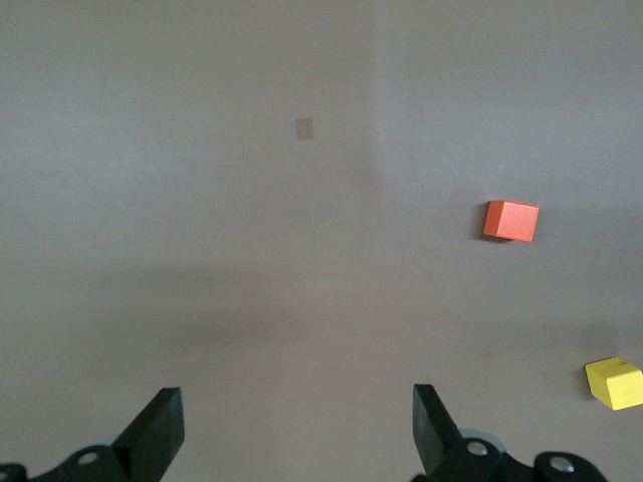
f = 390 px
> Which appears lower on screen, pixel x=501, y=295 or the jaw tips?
the jaw tips
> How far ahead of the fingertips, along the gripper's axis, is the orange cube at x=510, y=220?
354 mm
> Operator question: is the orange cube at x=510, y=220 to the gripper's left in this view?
no
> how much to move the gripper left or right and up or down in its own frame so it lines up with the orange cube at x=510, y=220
255 mm right and 64 mm up
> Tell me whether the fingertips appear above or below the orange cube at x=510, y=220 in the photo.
below
